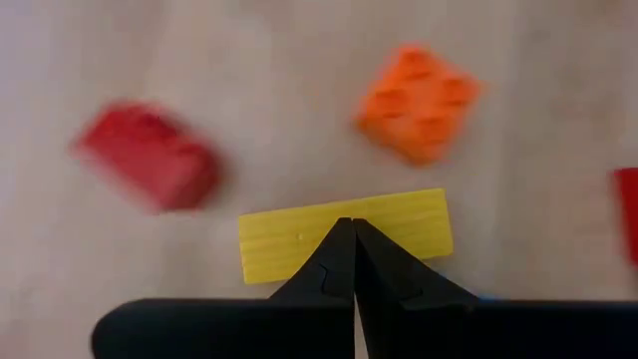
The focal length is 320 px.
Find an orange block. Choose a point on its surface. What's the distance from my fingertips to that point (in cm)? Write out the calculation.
Where the fingertips would meet: at (351, 239), depth ≈ 11.0 cm
Orange block: at (422, 96), depth ≈ 10.9 cm
Ahead = object depth - fingertip depth = 10.9 - 11.0 = -0.1 cm
Right of the fingertips ≈ 2.4 cm
Down from the fingertips ≈ -4.8 cm
Distance = sqrt(ahead^2 + right^2 + down^2) = sqrt((-0.1)^2 + 2.4^2 + (-4.8)^2) = 5.4 cm
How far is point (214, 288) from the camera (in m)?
0.11
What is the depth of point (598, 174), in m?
0.12
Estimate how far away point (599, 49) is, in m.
0.12
